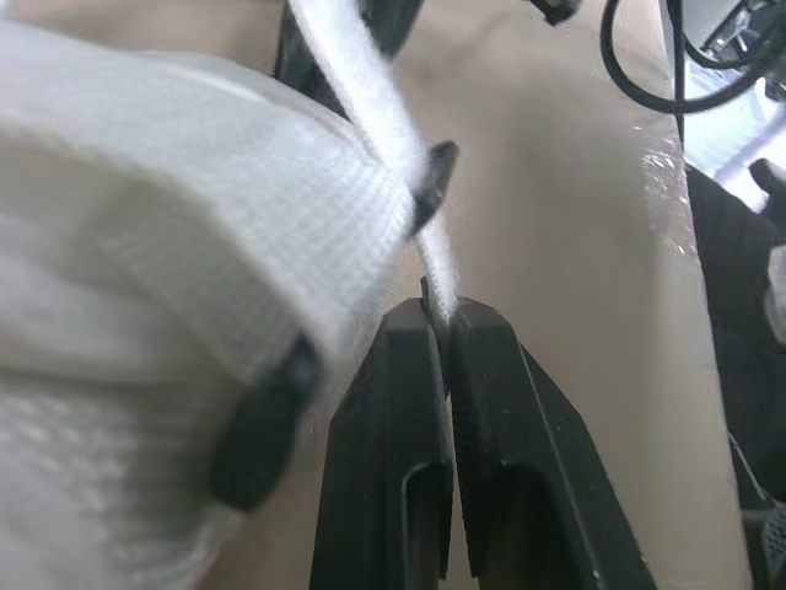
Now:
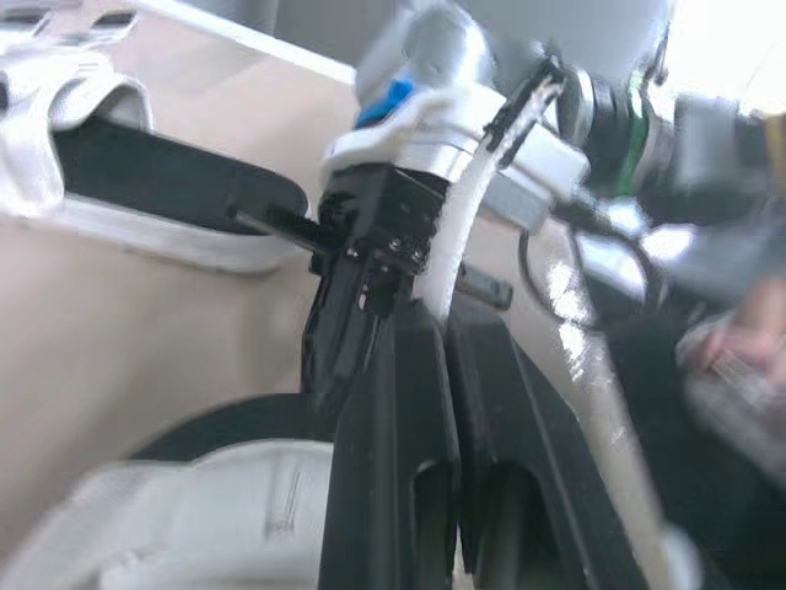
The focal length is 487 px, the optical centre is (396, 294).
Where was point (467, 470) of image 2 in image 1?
on the gripper
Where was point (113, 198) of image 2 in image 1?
out of view
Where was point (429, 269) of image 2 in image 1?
moved
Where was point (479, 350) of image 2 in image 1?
on the gripper
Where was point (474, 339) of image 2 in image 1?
on the gripper
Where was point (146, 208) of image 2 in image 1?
out of view
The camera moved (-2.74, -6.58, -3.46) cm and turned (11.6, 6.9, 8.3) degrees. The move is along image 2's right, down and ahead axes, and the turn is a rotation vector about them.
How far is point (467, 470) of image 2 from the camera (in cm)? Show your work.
In image 1: it moves with the camera, so can't triangulate
Depth by eye ≈ 6.0 cm
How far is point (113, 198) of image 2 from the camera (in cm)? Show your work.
In image 1: out of view, so can't triangulate
Depth by eye ≈ 22.9 cm
